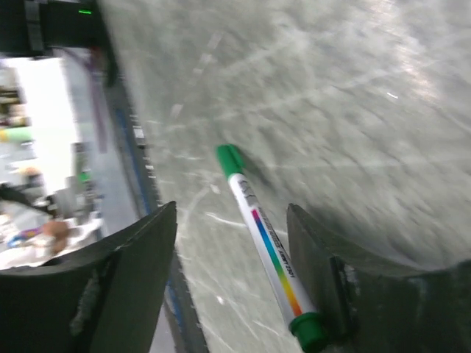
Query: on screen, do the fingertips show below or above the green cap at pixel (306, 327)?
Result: above
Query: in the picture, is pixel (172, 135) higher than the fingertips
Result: yes
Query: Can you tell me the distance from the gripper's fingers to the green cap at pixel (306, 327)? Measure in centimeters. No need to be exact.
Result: approx 7 cm
